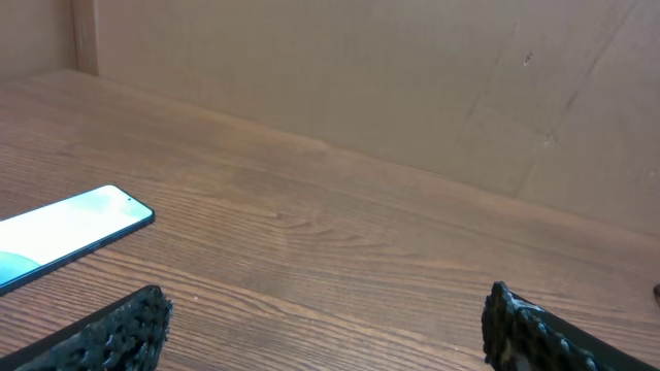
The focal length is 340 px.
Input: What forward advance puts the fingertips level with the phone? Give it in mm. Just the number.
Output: 166
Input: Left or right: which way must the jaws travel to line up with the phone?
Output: left
